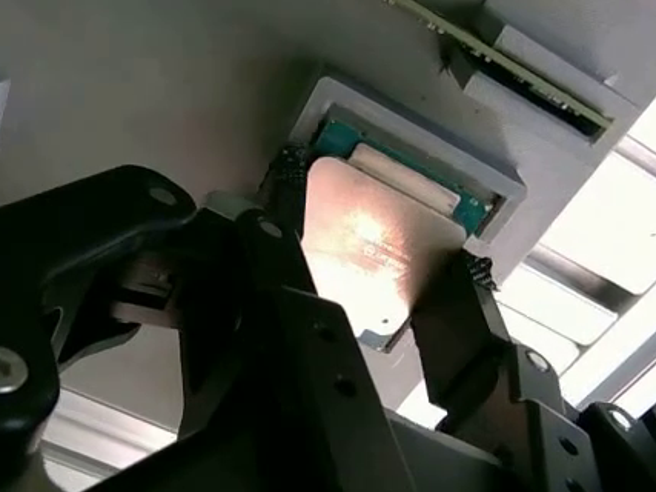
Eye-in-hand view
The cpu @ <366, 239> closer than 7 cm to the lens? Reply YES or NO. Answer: NO
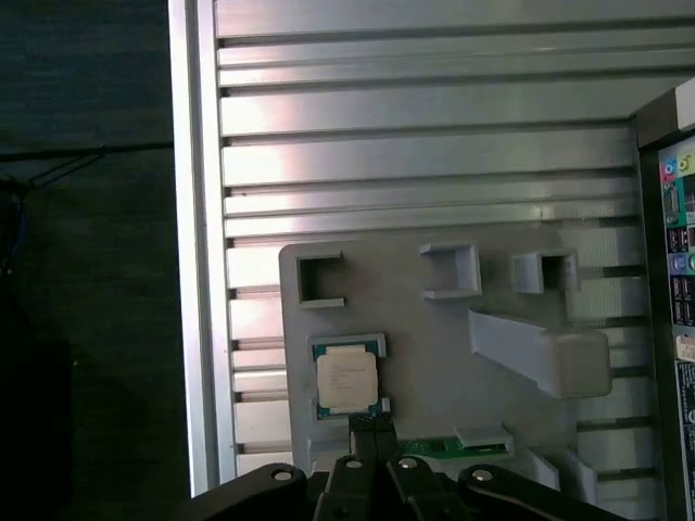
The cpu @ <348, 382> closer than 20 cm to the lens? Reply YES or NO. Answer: NO
